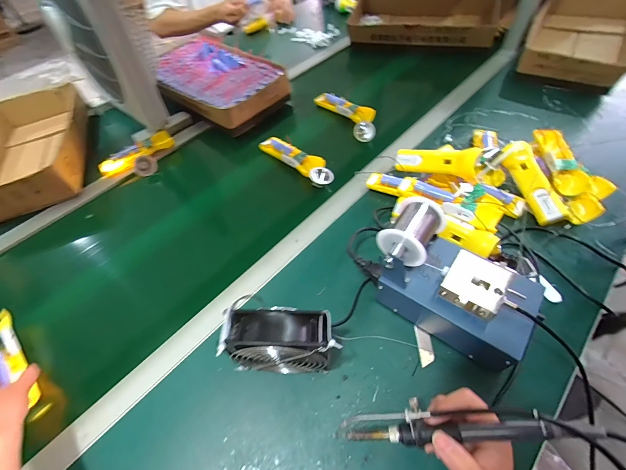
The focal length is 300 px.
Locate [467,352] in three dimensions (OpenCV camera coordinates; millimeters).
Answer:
(201, 152, 390)

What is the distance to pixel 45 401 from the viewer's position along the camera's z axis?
427mm

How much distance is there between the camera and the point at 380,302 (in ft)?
1.482

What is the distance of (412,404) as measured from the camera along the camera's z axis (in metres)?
0.274

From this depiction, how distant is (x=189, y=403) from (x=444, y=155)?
21.60 inches

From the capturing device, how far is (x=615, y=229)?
0.466 m

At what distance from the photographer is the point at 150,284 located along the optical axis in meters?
1.113

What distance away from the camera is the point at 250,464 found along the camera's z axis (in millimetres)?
354

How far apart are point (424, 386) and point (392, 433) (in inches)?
4.93

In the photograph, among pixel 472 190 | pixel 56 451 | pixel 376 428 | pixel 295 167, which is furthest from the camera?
pixel 295 167

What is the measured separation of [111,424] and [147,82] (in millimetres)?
632

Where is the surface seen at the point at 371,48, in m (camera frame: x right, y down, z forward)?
(0.219, -0.700, 1.124)

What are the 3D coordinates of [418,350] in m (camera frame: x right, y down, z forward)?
(0.145, 0.159, 0.410)

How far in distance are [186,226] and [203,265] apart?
16.3cm

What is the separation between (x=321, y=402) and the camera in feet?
1.266

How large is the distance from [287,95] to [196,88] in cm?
22.6

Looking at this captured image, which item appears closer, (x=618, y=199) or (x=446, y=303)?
(x=446, y=303)

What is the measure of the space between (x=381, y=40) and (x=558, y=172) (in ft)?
2.340

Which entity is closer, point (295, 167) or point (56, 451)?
point (56, 451)

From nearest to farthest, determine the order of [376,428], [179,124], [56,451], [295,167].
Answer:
1. [376,428]
2. [56,451]
3. [295,167]
4. [179,124]

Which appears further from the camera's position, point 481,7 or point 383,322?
point 481,7

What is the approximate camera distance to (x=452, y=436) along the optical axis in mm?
254

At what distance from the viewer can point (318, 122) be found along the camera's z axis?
2.576ft
